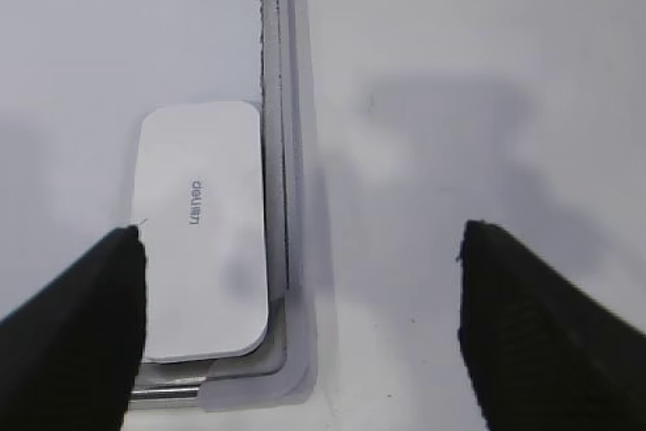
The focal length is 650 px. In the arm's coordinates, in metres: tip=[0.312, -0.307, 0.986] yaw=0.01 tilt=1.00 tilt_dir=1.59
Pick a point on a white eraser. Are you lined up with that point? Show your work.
White eraser: pixel (199, 212)
Spot straight below the gripper: (298, 427)
Gap right in the image: about -0.044 m
Gap up in the image: about 0.083 m
Image right, in the arm's axes = (cos(yaw), sin(yaw)) = (cos(0.01), sin(0.01)) = (1.000, 0.010)
Image up, in the arm's axes = (-sin(yaw), cos(yaw)) = (-0.010, 1.000)
Move = gap right * image right + gap up * image up = -0.044 * (1.000, 0.010) + 0.083 * (-0.010, 1.000) = (-0.045, 0.083) m
Target = tip + move = (0.312, -0.307) + (-0.045, 0.083) = (0.267, -0.224) m
Distance to move = sqrt((-0.045)^2 + 0.083^2) = 0.094 m
Lined up (within 0.02 m)? 0.094 >= 0.02, so no
